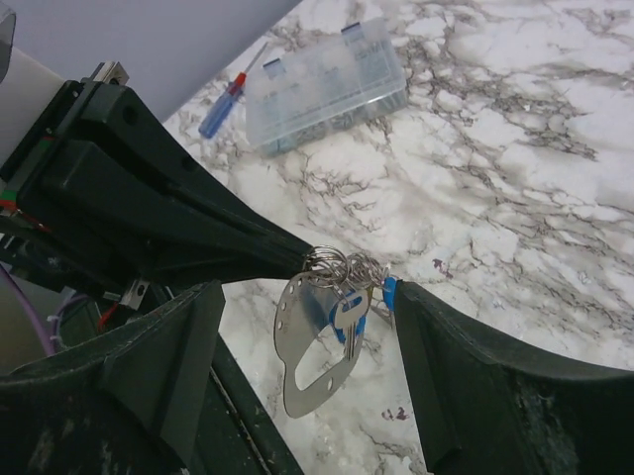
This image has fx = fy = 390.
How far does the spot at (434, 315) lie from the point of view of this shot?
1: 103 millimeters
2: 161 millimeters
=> 1
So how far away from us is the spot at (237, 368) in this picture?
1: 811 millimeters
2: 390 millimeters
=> 2
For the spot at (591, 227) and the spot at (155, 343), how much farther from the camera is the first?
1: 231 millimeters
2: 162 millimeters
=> 1
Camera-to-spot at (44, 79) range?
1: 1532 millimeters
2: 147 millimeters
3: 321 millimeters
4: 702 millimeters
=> 2
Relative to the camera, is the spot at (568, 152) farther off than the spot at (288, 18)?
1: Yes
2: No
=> 2
